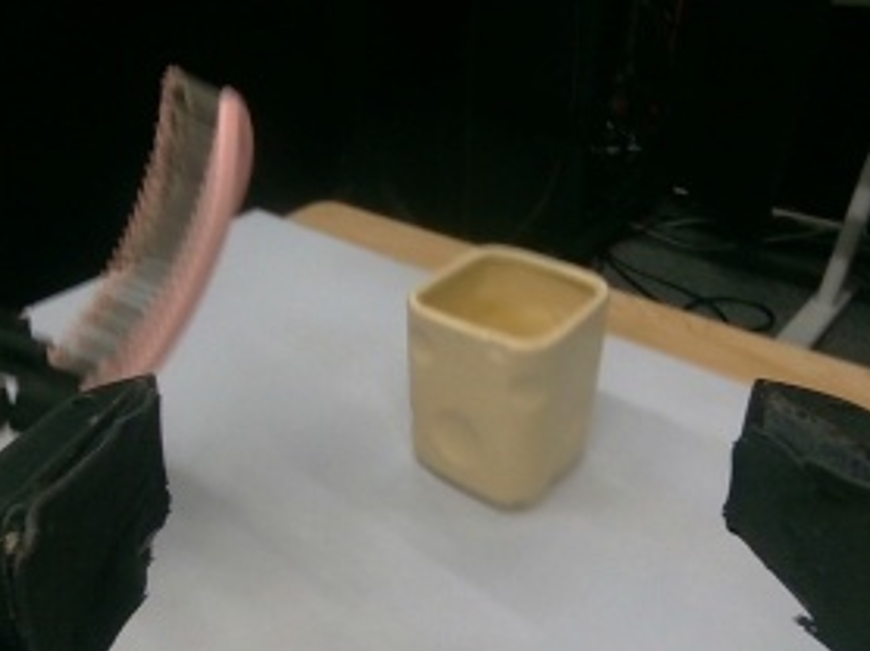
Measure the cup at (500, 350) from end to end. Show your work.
Real size ~ 13.5 cm
Edges: (479, 496), (516, 249)
Apparent size = sqrt((516 - 479)**2 + (496 - 249)**2) = 250 px
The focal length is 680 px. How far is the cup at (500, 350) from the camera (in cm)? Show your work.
Depth = focal length * real size / apparent size = 680 * 13.5 / 250 = 36.7 cm
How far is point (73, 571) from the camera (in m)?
0.069
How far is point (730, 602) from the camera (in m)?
0.311
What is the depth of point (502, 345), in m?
0.300
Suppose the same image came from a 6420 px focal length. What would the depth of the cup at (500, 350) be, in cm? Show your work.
Depth = focal length * real size / apparent size = 6420 * 13.5 / 250 = 346.7 cm
